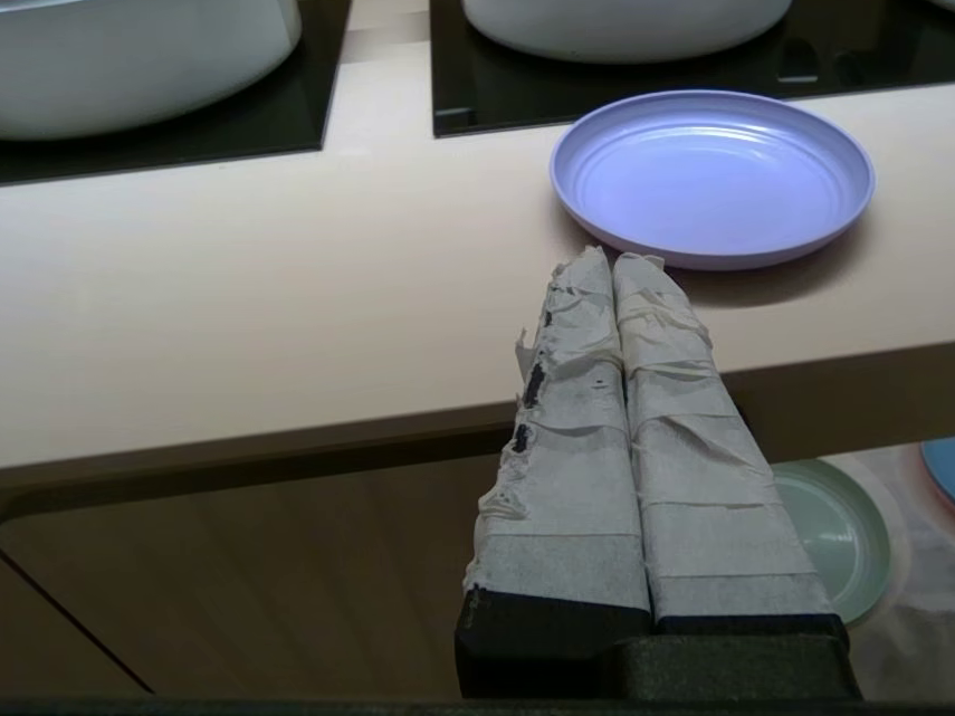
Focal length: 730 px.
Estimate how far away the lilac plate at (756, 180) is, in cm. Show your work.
Real size ≈ 19.4 cm
Endpoints: (553, 180), (874, 180)
Size in pixels = 874 - 553 = 321 px
Depth = focal length · real size / size in pixels = 730 · 19.4 / 321 = 44.1 cm
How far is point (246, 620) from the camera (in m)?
0.45
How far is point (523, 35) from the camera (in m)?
0.62
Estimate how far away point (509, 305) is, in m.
0.40
